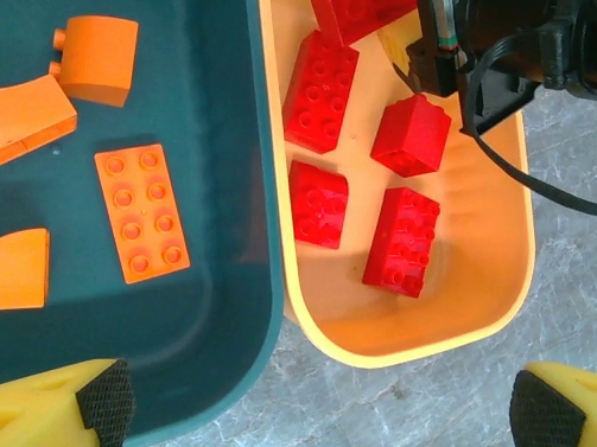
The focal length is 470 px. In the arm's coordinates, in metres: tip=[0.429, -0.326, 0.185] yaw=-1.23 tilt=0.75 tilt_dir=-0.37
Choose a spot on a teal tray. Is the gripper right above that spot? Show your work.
Teal tray: at (240, 317)
Going straight down, the gripper lands at: (157, 306)
Error right in the picture ≈ 0.029 m
Error up in the picture ≈ -0.003 m
Picture right, in the arm's axes = (cos(yaw), sin(yaw)) = (cos(-1.23), sin(-1.23)) = (0.334, -0.942)
Picture up, in the arm's axes = (-sin(yaw), cos(yaw)) = (0.942, 0.334)
Move = error right × picture right + error up × picture up = 0.029 × (0.334, -0.942) + (-0.003) × (0.942, 0.334) = (0.007, -0.028) m
New position = tip + move = (0.429, -0.326) + (0.007, -0.028) = (0.436, -0.354) m
Length of the move = √(0.007² + (-0.028)²) = 0.029 m
Lined up (within 0.02 m)? 0.029 ≥ 0.02, so no
